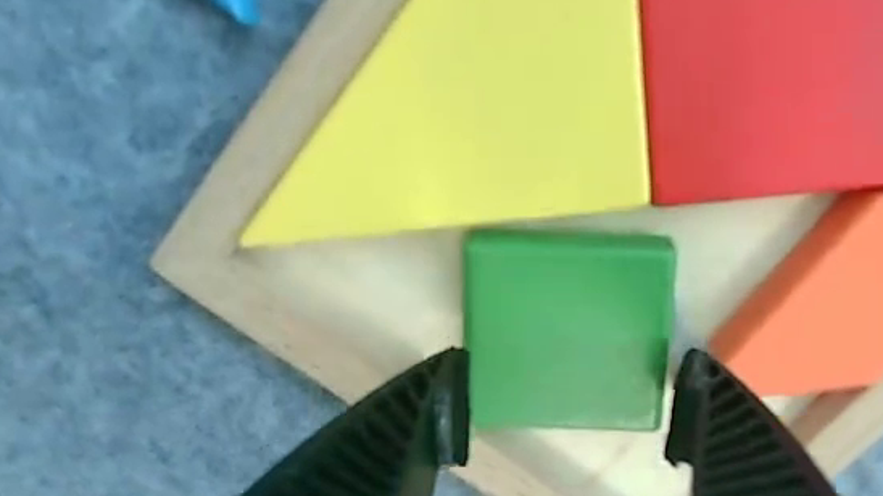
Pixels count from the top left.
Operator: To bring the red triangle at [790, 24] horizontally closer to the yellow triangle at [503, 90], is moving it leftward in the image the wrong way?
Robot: no
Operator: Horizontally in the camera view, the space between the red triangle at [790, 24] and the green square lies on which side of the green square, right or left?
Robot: right
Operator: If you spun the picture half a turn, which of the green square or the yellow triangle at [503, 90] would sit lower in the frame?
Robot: the yellow triangle
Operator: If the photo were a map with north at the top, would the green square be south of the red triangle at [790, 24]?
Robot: yes
